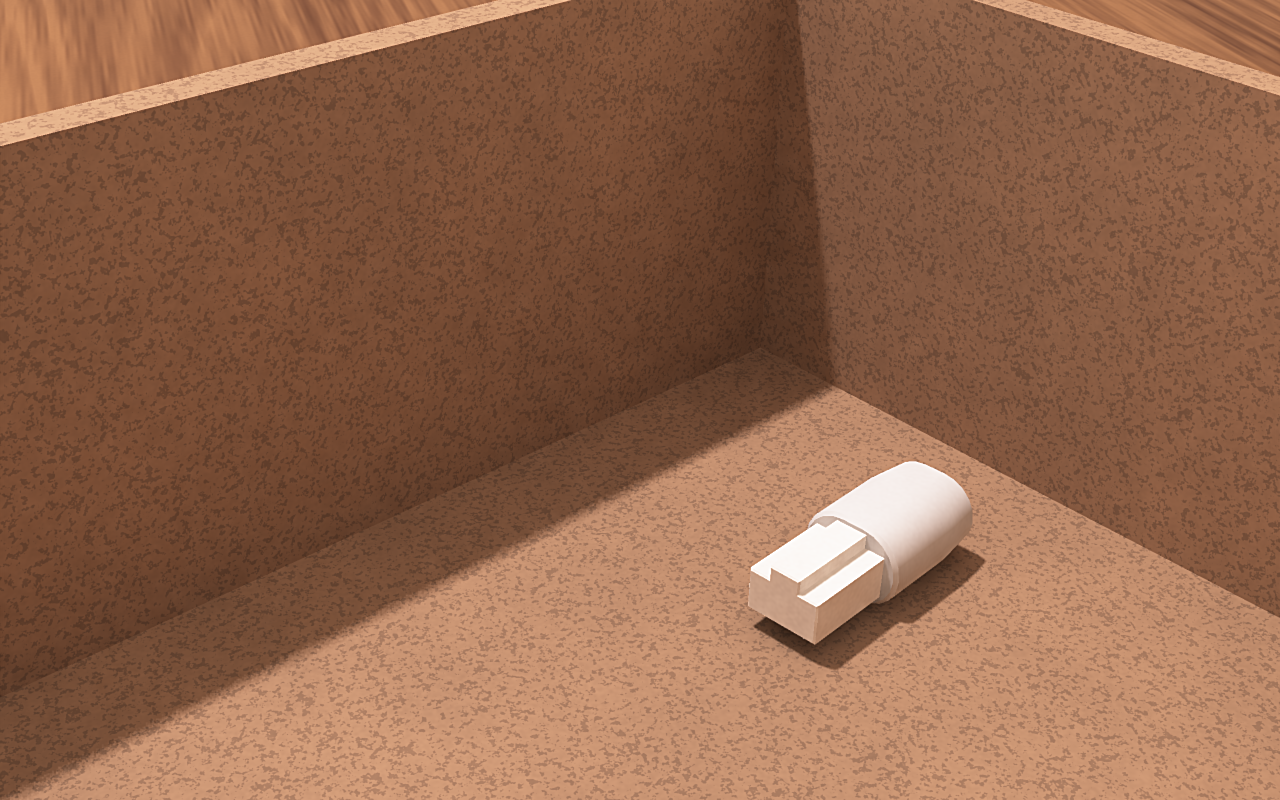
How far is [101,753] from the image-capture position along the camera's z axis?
205 millimetres

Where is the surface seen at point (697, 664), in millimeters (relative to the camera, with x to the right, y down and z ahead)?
(8, 35, 223)

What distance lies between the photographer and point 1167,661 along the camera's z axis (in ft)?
0.742

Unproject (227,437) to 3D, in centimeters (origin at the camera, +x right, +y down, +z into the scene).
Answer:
(-5.5, 0.5, 22.2)

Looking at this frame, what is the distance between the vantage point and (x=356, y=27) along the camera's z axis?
0.447m

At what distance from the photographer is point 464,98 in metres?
0.226

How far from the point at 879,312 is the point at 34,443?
134mm

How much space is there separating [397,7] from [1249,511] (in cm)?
30.2

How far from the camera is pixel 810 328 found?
0.286 m

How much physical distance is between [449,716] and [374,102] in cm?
7.9

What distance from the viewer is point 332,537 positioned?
24.3 cm

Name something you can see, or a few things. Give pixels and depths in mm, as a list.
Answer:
- plug (862,550): 229 mm

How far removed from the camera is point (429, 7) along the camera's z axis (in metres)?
0.463

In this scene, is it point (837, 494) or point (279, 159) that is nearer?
point (279, 159)

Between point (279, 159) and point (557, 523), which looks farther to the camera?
point (557, 523)

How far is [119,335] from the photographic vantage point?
8.02 inches

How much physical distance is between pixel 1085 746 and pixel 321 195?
0.120m

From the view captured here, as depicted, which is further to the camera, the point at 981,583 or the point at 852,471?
the point at 852,471
